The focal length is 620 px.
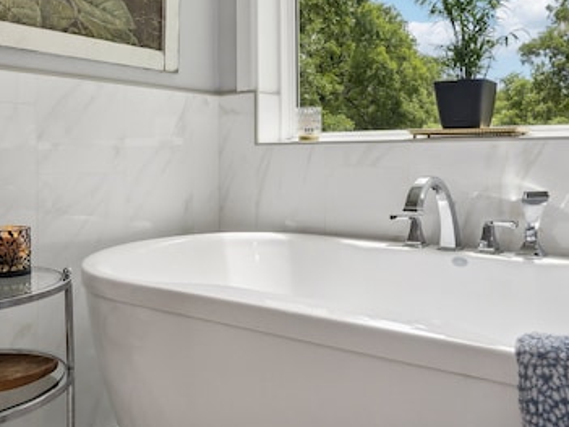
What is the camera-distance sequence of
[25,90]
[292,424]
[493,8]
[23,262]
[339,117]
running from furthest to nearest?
[339,117] > [493,8] > [25,90] > [23,262] > [292,424]

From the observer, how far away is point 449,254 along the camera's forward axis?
174cm

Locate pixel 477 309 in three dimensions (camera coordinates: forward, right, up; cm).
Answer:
(170, 53, -26)

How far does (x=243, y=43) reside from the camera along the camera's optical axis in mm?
2298

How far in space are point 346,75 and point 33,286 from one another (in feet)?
4.85

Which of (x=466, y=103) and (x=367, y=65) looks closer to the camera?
(x=466, y=103)

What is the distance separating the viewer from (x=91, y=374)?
1959 millimetres

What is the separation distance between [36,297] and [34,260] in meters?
0.56

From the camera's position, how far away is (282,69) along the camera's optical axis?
94.5 inches

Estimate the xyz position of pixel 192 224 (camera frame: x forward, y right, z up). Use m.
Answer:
(2.27, -0.34, -0.04)

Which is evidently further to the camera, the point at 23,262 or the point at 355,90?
the point at 355,90

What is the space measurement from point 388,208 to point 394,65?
0.59 meters

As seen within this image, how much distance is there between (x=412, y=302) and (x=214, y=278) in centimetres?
62

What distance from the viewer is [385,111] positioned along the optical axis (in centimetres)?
227

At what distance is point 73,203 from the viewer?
1.82m

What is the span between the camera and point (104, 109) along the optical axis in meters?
1.88

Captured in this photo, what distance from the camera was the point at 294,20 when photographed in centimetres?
241

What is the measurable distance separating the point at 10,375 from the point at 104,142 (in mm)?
802

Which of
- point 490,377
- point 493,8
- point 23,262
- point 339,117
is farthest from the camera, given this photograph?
point 339,117

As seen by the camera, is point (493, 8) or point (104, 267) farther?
point (493, 8)

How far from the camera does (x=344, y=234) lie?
2.12 m

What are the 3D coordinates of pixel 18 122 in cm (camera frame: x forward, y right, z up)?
(166, -71, 24)

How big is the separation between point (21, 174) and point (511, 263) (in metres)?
1.33
